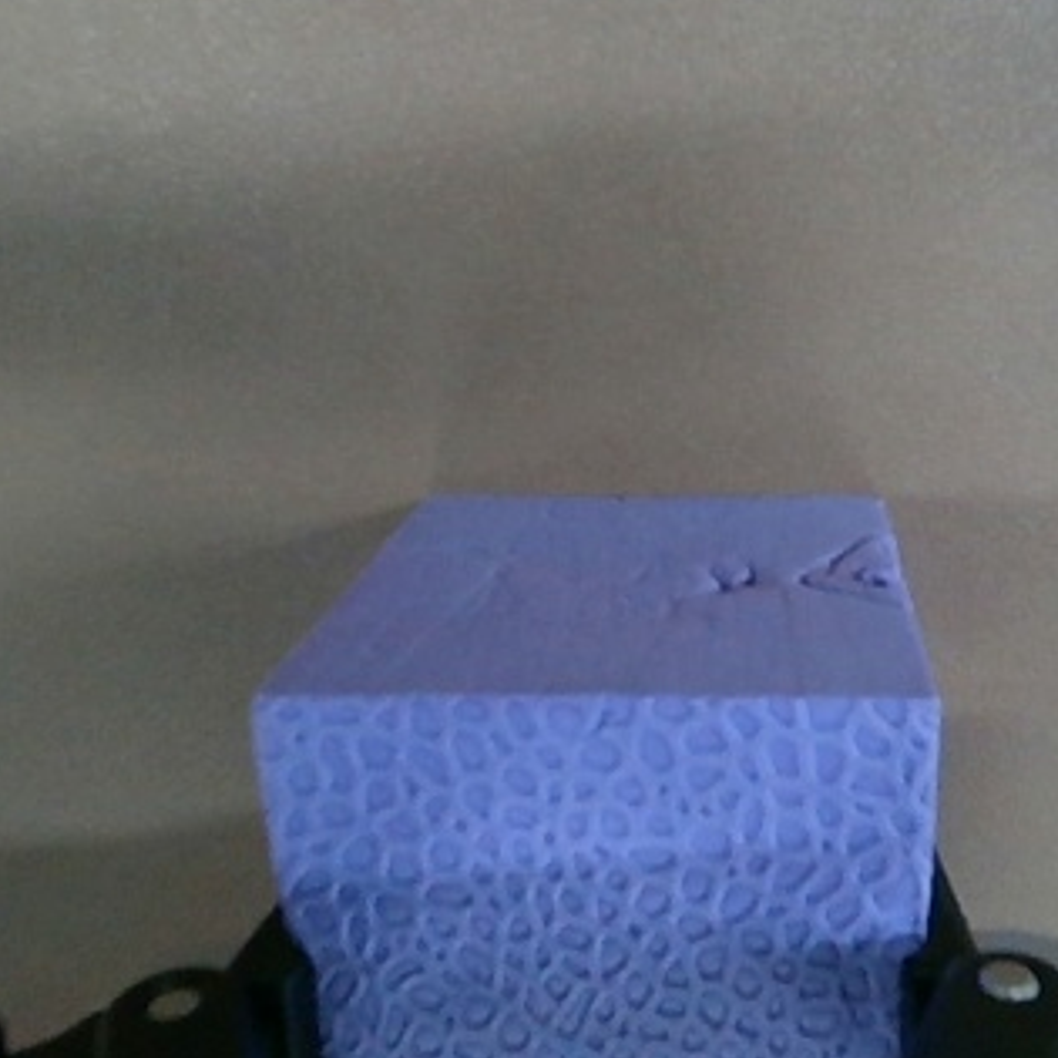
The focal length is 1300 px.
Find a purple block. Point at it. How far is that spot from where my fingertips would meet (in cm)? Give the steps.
Where the fingertips would meet: pixel (631, 857), depth ≈ 16.4 cm
Purple block: pixel (599, 757), depth ≈ 11.9 cm
Ahead = object depth - fingertip depth = 11.9 - 16.4 = -4.5 cm
Right of the fingertips ≈ 0.0 cm
Down from the fingertips ≈ -2.6 cm
Straight-line distance = √(ahead² + right² + down²) = √((-4.5)² + 0.0² + (-2.6)²) = 5.2 cm
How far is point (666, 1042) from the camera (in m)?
0.127
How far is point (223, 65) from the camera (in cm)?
15.5
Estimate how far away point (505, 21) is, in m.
0.153
